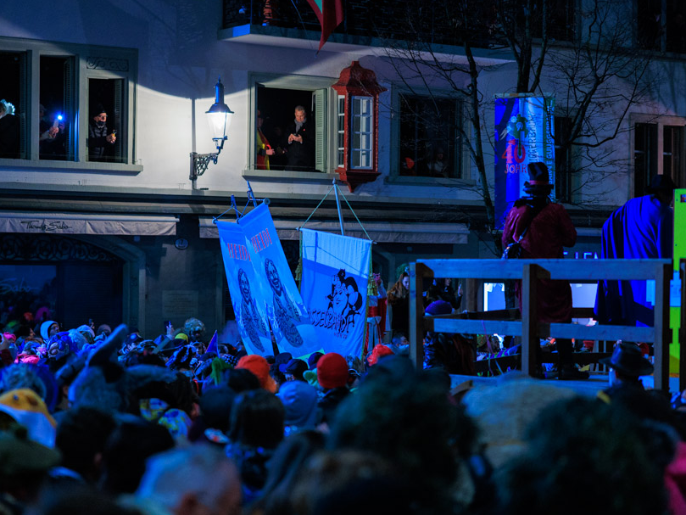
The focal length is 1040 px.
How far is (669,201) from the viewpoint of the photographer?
8.73 metres

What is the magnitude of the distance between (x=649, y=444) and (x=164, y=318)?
17440 mm

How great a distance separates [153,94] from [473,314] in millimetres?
12727

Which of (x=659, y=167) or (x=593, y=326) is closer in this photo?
(x=593, y=326)

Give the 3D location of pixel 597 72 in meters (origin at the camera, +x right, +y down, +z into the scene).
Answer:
(5.28, -3.84, 21.55)

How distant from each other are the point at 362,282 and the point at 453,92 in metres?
11.4

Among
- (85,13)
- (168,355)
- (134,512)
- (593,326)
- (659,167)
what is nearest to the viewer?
(134,512)

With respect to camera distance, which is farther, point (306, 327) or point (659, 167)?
point (659, 167)

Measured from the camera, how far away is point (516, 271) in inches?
284

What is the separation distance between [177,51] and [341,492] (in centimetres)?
1829

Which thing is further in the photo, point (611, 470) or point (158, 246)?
point (158, 246)

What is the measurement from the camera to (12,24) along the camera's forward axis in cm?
1884

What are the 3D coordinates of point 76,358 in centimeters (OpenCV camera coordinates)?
(-170, 64, 671)

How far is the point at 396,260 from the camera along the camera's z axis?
21854 mm

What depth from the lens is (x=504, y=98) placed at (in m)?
11.7

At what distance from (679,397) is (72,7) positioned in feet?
52.9

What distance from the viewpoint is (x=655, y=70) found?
23869 millimetres

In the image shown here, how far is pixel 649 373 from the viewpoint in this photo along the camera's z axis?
6.37 meters

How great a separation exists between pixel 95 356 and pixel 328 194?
52.3ft

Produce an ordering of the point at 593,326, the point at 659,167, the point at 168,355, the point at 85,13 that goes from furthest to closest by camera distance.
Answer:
the point at 659,167, the point at 85,13, the point at 168,355, the point at 593,326

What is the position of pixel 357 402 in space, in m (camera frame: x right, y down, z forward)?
(0.05, 0.48, 3.43)

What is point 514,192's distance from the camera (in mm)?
12019

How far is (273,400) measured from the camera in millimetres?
4394
